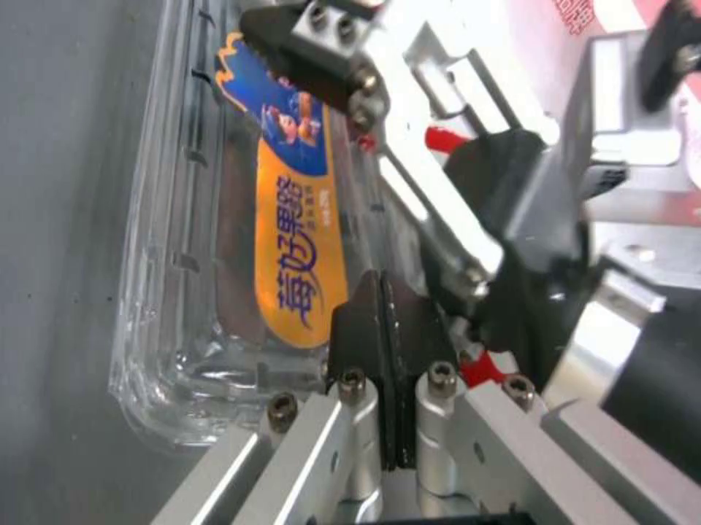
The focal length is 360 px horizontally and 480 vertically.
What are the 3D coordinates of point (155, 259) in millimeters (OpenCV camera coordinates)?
(-74, -2, 135)

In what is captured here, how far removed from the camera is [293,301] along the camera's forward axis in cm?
13.3

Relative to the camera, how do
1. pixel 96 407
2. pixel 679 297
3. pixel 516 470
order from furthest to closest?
1. pixel 96 407
2. pixel 679 297
3. pixel 516 470

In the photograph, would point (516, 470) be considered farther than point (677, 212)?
No

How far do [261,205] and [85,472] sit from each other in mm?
84

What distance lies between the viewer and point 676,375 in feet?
0.289

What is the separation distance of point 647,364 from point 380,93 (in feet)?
0.278

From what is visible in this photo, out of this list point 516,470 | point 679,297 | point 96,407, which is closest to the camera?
point 516,470

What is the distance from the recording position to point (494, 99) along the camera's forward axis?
9.6 centimetres

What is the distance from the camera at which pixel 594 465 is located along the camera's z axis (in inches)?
2.53

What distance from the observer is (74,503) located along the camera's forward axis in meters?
0.096

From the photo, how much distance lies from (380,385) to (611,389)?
0.062 m

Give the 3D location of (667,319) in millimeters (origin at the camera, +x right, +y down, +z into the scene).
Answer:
(79, 10, 88)

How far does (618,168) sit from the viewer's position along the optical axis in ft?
0.377

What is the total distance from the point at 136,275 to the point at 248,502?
94mm

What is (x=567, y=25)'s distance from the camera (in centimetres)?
17.2

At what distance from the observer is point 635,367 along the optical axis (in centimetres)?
9.1

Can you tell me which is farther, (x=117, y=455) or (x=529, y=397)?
(x=117, y=455)

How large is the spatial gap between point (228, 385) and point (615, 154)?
0.482 feet

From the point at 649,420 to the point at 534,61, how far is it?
0.476 feet

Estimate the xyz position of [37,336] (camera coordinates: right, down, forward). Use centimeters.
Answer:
(-9.1, 1.5, 10.3)

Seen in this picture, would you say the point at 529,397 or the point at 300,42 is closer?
the point at 529,397

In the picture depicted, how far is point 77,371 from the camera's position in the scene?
4.19 inches
